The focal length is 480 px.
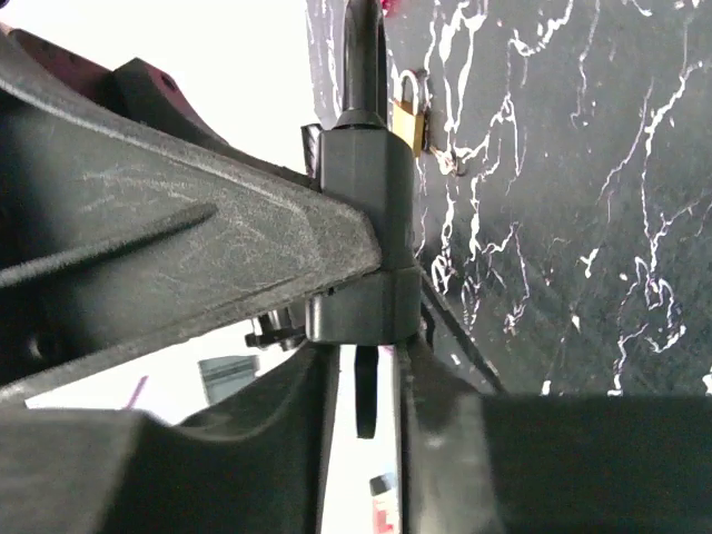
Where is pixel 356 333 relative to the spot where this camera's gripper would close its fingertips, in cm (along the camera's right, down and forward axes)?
(-0.3, -0.4, -4.2)

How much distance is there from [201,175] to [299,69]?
24.12 inches

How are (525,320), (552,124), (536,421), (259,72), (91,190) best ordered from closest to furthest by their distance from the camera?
(536,421) → (91,190) → (552,124) → (525,320) → (259,72)

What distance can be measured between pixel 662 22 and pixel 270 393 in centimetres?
16.8

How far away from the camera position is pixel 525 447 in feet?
0.127

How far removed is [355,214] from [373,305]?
2.0 centimetres

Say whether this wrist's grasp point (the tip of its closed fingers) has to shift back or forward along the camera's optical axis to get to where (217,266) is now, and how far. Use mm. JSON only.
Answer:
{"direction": "back", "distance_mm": 45}

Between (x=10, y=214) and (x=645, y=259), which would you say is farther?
(x=645, y=259)

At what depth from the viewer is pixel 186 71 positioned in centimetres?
62.4

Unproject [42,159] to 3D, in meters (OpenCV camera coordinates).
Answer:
(-0.066, -0.023, 0.107)

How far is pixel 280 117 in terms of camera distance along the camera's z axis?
697 mm

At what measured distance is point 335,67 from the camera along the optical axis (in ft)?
1.688

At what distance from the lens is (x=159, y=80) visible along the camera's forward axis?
18.1 centimetres

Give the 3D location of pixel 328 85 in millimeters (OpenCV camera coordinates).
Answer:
(-30, -208, 557)

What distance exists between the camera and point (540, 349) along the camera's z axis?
26.6 centimetres

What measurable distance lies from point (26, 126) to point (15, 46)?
2.1 cm

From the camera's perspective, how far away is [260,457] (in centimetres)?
7.9

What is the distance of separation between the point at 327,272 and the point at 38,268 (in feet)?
0.190

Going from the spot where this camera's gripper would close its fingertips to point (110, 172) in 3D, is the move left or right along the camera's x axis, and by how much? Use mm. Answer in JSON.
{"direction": "left", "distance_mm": 54}

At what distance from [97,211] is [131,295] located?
0.063ft

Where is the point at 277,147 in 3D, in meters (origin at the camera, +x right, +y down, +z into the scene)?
(-0.114, -0.176, 0.722)

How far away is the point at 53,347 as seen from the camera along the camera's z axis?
0.352 feet

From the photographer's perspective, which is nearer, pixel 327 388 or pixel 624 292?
pixel 327 388

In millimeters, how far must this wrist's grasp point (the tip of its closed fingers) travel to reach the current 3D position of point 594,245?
120

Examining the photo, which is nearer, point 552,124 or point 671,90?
point 671,90

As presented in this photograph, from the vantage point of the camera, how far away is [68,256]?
0.333ft

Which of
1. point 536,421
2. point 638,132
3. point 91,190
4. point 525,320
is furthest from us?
point 525,320
